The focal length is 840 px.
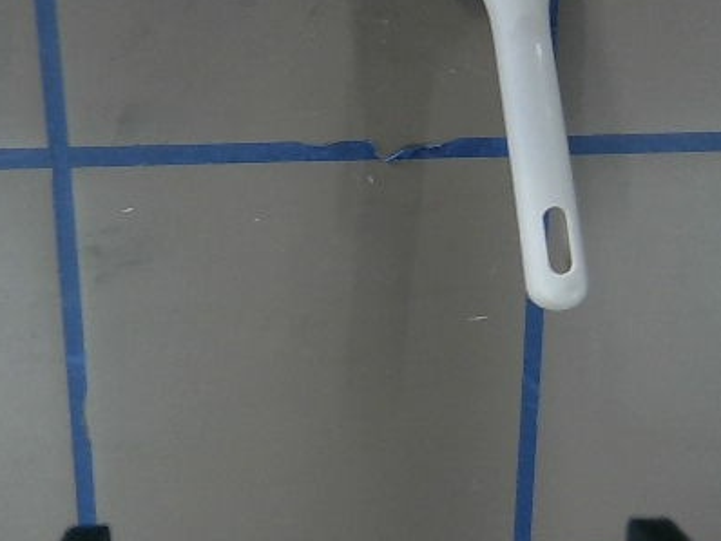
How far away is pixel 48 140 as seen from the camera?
1.289 ft

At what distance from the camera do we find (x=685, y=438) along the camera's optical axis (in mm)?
483

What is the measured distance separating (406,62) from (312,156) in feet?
0.213

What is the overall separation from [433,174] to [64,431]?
9.18 inches

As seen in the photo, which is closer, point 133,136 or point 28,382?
point 133,136

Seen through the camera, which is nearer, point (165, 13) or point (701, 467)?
point (165, 13)

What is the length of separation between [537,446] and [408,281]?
121 mm

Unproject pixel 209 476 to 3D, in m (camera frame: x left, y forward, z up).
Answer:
(0.081, 0.451, -0.111)

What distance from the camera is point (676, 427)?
481mm

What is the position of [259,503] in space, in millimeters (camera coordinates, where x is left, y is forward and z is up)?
(55, 459, -127)

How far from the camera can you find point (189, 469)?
17.65 inches

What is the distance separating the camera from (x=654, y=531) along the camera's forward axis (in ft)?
0.470

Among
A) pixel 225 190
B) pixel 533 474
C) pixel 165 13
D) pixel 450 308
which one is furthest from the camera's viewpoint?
pixel 533 474

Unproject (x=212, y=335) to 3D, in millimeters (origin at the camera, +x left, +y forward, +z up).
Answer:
(76, 430, -34)

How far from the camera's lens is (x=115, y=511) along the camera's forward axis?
1.473 ft

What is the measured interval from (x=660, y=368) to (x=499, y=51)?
211mm

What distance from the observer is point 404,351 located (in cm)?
44.7

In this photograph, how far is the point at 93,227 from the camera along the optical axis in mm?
407

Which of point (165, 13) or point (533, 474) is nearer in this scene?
point (165, 13)

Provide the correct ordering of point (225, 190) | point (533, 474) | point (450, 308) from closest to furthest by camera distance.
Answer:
point (225, 190)
point (450, 308)
point (533, 474)

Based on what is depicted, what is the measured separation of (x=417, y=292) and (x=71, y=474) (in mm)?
207

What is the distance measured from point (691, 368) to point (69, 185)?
0.343 m

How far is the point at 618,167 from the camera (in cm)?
43.5
